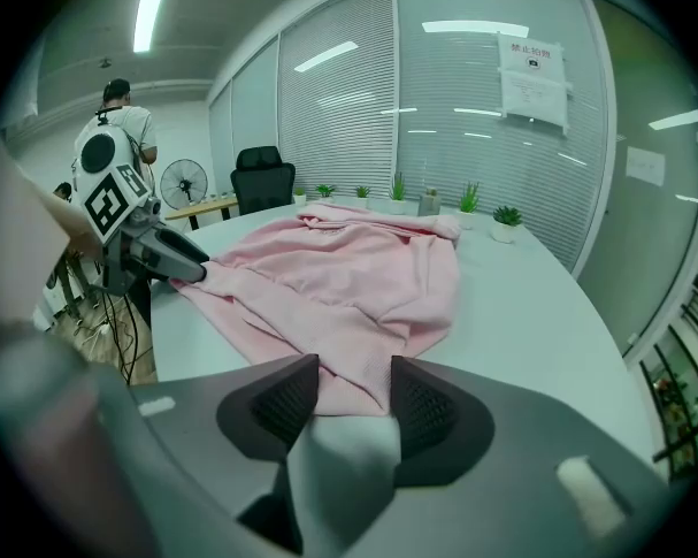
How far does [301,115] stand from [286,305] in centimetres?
155.4

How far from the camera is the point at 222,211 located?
140.8cm

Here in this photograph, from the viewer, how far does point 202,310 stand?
156mm

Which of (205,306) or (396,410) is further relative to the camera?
(205,306)

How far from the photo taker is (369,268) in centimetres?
19.0

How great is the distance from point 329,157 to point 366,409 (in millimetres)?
1346

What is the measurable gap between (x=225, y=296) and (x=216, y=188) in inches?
144.01

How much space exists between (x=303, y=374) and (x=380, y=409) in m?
0.058

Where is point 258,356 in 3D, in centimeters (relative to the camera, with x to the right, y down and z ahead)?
(-6.8, 5.8, 11.6)

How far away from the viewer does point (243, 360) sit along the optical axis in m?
0.114

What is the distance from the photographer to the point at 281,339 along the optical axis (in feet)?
0.424

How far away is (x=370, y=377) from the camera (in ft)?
0.338

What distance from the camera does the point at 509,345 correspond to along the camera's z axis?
0.373ft

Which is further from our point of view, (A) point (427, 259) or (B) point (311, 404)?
(A) point (427, 259)

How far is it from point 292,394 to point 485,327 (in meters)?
0.168

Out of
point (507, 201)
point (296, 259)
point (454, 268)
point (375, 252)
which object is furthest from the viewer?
point (507, 201)

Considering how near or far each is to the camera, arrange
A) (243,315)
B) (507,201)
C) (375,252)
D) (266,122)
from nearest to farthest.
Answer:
1. (243,315)
2. (375,252)
3. (507,201)
4. (266,122)

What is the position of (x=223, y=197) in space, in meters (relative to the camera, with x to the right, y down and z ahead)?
(-1.404, -0.894, 1.590)

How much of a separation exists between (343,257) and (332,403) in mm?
173

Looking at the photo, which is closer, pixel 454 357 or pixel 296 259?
pixel 454 357

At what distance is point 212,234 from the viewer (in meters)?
0.428

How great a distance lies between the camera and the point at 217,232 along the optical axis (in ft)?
1.419

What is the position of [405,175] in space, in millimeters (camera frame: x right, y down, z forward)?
(312, -578, 852)
